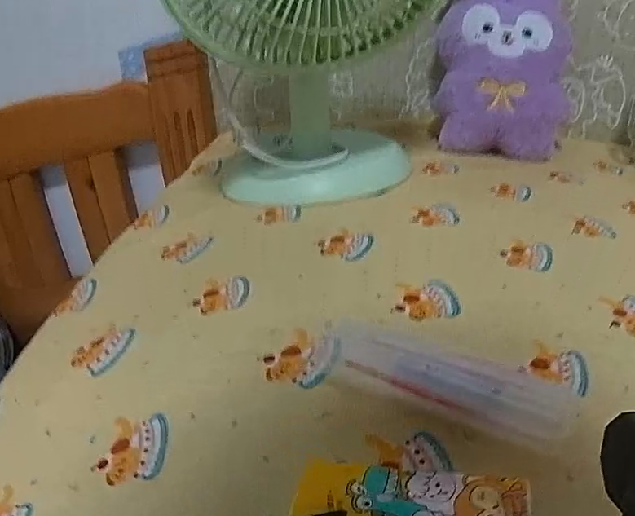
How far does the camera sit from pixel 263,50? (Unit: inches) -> Approx. 12.6 in
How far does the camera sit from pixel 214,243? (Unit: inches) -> Approx. 14.2 in
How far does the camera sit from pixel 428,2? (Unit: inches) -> Approx. 13.7 in
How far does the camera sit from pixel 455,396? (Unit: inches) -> Approx. 7.9 in
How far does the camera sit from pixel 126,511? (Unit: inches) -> Approx. 6.6 in
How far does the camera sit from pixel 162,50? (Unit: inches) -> Approx. 22.3 in
